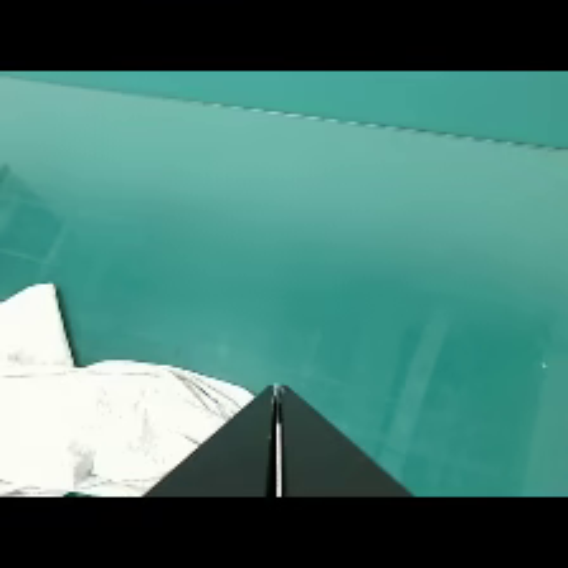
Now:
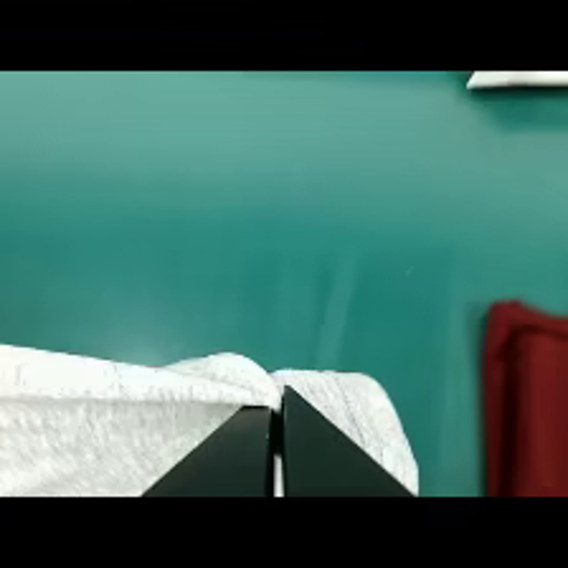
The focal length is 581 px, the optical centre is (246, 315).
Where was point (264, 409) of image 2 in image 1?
on the gripper
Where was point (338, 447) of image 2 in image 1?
on the gripper
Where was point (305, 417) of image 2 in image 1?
on the gripper
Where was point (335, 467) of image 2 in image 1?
on the gripper
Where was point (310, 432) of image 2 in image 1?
on the gripper
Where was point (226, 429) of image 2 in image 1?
on the gripper
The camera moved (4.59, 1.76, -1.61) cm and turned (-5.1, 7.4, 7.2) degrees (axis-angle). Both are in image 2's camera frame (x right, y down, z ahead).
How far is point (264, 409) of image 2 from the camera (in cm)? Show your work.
Same point in image 1: it moves with the camera, so can't triangulate
Estimated depth ≈ 14.7 cm
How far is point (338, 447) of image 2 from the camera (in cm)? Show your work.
Same point in image 1: it moves with the camera, so can't triangulate
Estimated depth ≈ 12.2 cm
